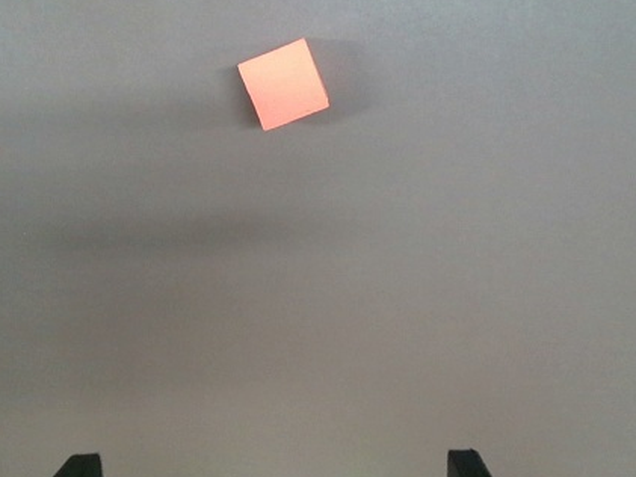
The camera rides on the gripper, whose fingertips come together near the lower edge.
Report the distance the orange block at (x=283, y=83) lies ahead of the fingertips along the gripper's heading. Report lengths in metres.
Approx. 0.357 m
